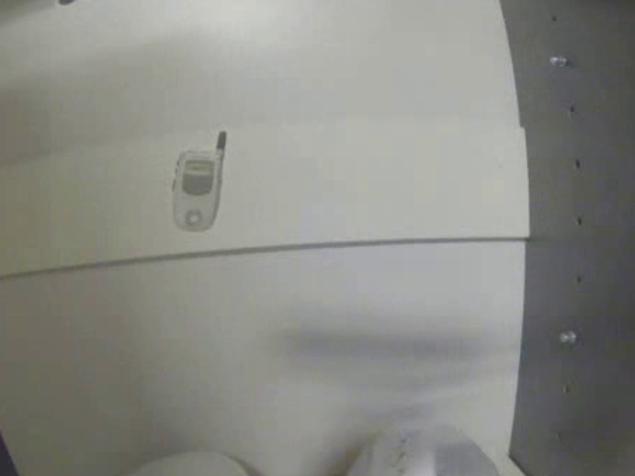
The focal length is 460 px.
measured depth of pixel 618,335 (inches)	6.2
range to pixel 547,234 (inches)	8.7
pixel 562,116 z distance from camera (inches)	7.9
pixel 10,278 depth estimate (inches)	9.1
